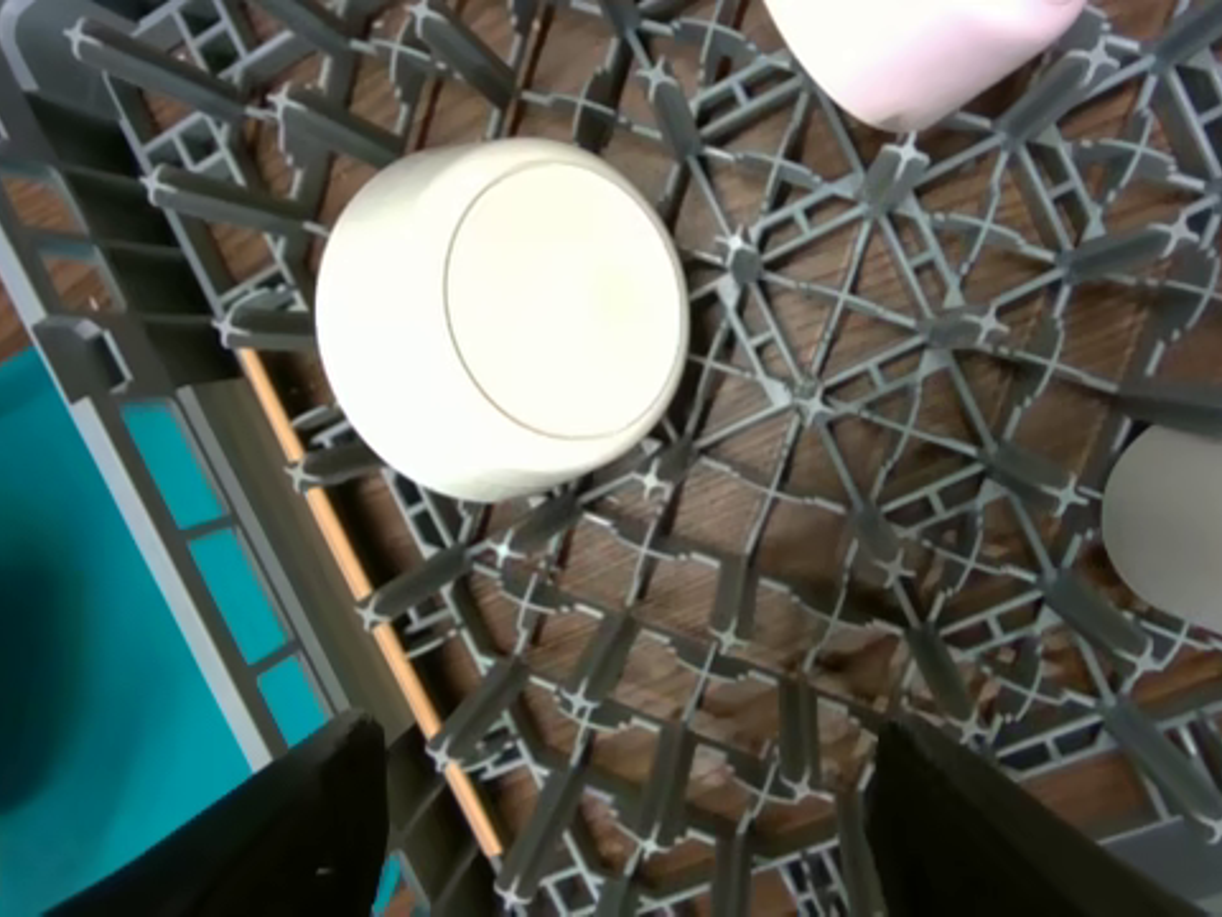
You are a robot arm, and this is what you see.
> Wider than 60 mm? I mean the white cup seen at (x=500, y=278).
yes
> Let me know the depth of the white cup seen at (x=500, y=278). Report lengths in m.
0.227 m
